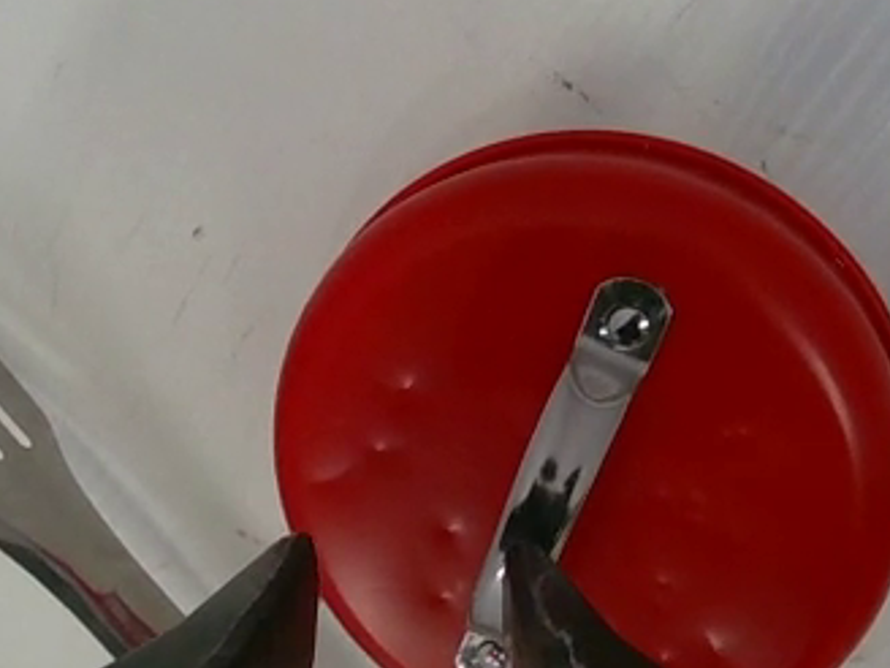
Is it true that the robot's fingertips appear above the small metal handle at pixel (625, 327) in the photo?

No.

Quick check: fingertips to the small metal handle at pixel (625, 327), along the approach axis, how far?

1 inch.

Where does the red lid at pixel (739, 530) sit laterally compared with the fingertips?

2 inches to the right.

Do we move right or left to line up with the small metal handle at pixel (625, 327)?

Right.

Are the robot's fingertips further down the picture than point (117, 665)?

No.

